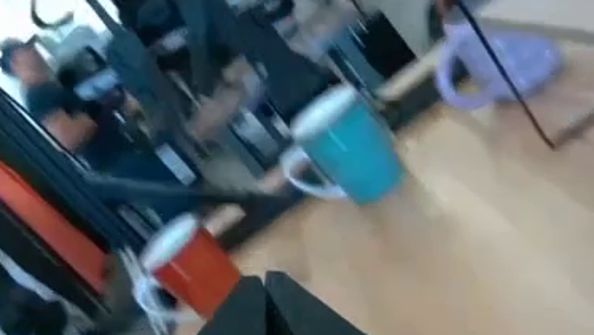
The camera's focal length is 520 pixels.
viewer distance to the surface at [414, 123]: 738 millimeters
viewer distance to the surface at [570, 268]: 385 millimeters
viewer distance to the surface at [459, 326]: 403 millimeters
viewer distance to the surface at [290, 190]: 787 millimeters
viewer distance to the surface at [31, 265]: 3347 millimeters
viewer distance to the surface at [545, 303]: 373 millimeters
